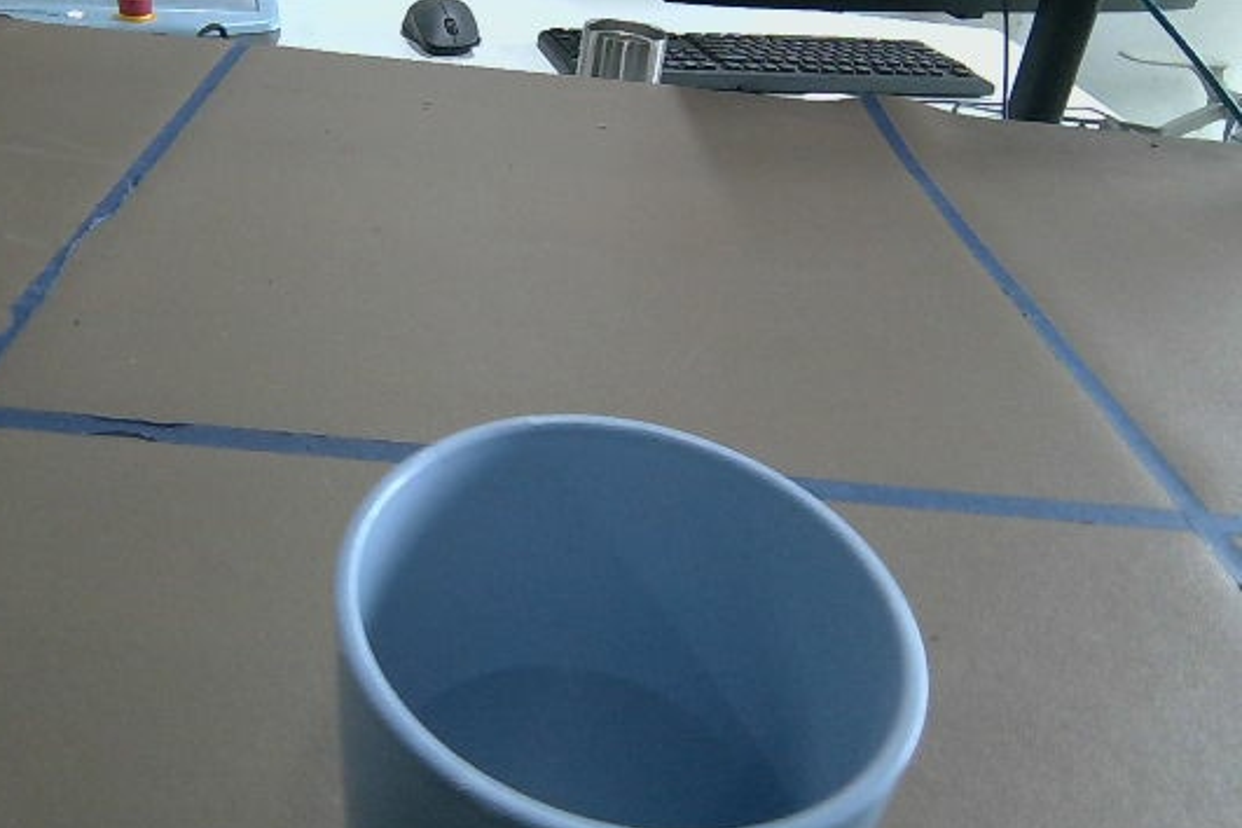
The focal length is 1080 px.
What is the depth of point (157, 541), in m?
0.293
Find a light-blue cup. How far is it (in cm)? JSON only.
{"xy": [632, 632], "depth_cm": 19.0}
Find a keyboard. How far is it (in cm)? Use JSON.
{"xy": [775, 61], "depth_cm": 105.8}
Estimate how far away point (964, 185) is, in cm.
58.9
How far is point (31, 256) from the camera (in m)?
0.426
